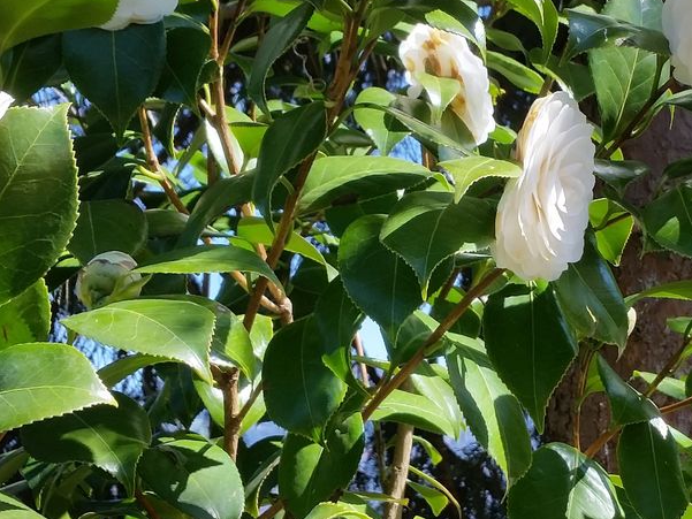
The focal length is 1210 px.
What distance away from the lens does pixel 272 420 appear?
798mm

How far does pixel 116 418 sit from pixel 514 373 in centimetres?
24

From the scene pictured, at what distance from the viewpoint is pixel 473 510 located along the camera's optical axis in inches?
93.0

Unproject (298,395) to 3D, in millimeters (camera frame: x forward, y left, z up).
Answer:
(793, 31, -89)

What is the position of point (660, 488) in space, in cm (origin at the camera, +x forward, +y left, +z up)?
(78, -20, -15)

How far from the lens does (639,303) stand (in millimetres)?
1844

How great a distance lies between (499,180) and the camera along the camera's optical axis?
706mm

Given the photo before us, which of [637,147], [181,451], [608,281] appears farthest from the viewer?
[637,147]

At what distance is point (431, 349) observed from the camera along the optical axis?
32.7 inches

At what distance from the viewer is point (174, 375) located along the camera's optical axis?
1.16m

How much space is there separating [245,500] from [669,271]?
1.10 meters

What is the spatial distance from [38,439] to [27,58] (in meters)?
0.26

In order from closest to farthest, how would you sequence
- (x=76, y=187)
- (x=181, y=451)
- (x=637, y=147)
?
1. (x=76, y=187)
2. (x=181, y=451)
3. (x=637, y=147)

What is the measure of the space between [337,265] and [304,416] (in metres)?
0.10

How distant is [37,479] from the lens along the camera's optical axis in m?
0.95

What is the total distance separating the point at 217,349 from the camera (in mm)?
733

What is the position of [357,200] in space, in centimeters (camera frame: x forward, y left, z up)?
(93, -1, 4)

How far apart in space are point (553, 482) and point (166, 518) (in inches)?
12.0

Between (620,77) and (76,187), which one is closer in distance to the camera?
(76,187)

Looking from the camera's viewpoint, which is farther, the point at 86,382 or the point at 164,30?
the point at 164,30

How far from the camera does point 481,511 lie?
2372mm

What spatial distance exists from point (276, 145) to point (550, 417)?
1351 mm

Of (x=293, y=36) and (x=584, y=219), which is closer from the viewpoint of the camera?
(x=584, y=219)
